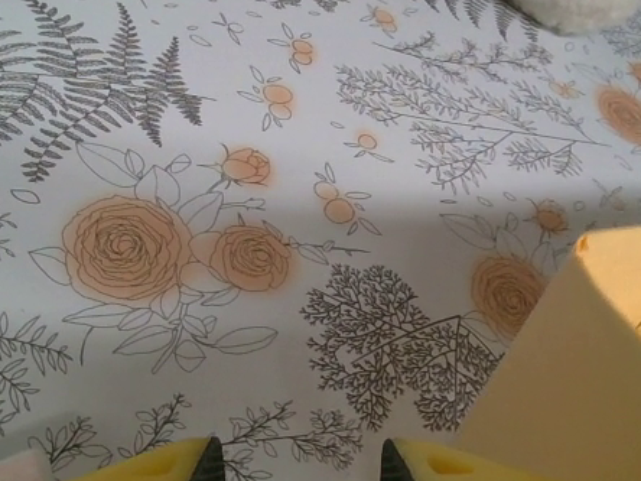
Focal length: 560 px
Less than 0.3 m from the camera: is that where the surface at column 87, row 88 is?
yep
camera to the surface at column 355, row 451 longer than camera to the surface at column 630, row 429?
yep
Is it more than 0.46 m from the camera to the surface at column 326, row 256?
nope
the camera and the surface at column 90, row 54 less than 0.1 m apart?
nope
